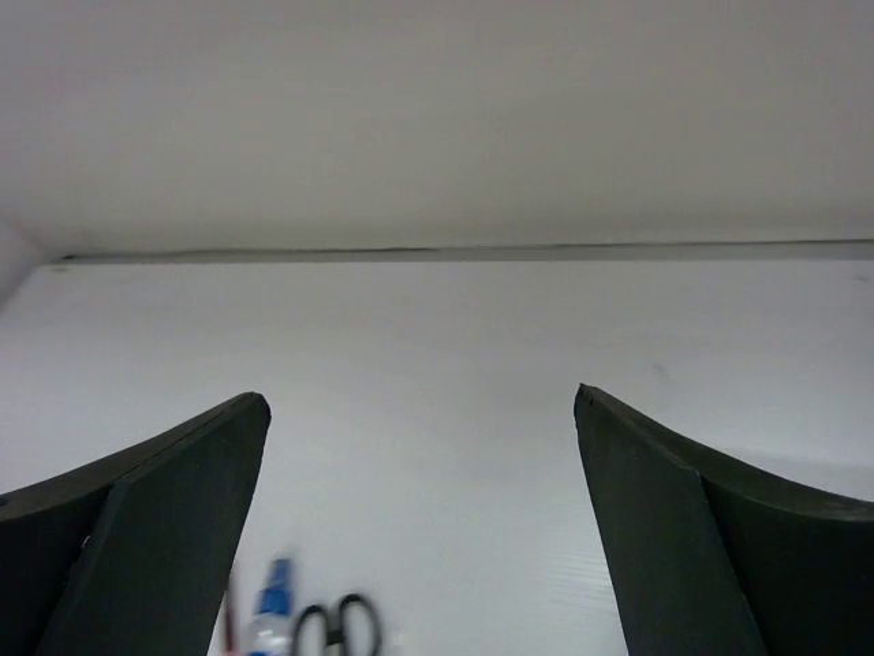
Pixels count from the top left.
If the gripper sweeps from the far left of the camera view to the far right, does it pass the scissors before or after passing its current position?
Answer:
before
If the two vertical halves of the frame changed places, would the blue-capped bottle at (268, 636) be found to the right of the centre line?
Answer:
yes
If the robot was trying to centre the blue-capped bottle at (268, 636), did its aim overshoot to the right?
Answer:
yes
